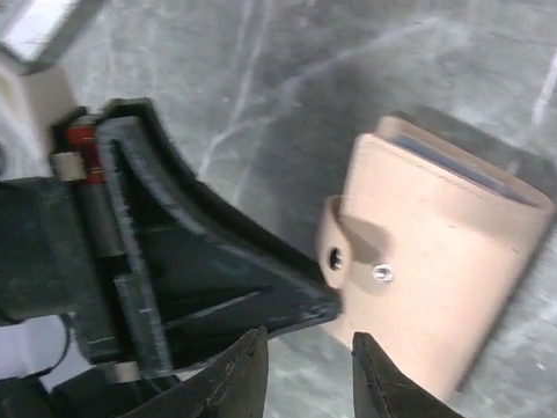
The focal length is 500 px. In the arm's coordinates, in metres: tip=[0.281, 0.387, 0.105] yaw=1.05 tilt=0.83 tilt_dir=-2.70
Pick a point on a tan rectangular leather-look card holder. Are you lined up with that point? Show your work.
Tan rectangular leather-look card holder: at (435, 222)
Spot straight below the gripper: (434, 266)
Offset right in the picture ~ 0.000 m
Offset up in the picture ~ 0.018 m
Picture right, in the arm's axes = (cos(yaw), sin(yaw)) = (cos(1.05), sin(1.05)) = (0.498, 0.867)
Picture up, in the arm's axes = (-sin(yaw), cos(yaw)) = (-0.867, 0.498)
Move = offset right * picture right + offset up * picture up = 0.000 * (0.498, 0.867) + 0.018 * (-0.867, 0.498) = (-0.016, 0.009) m
Target = tip + move = (0.281, 0.387) + (-0.016, 0.009) = (0.265, 0.396) m
Distance to move = sqrt((-0.016)**2 + 0.009**2) = 0.018 m
Lined up (within 0.02 m)? 0.018 < 0.02, so yes
